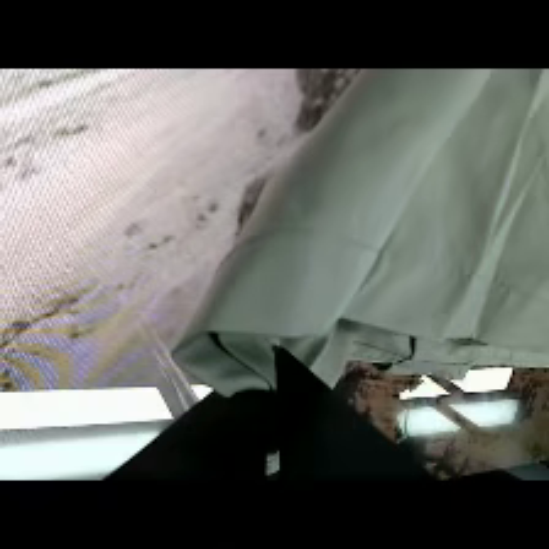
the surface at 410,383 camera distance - 283mm
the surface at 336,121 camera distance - 206mm
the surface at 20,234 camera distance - 183mm
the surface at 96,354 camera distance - 212mm
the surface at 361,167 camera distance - 200mm
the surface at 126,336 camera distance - 214mm
